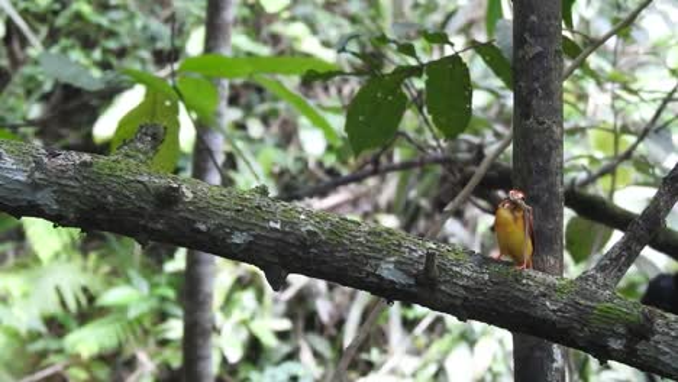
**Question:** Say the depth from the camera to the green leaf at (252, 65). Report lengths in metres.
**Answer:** 1.46 m

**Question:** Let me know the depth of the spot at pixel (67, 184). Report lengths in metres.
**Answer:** 0.90 m

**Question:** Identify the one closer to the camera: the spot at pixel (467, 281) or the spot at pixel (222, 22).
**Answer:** the spot at pixel (467, 281)

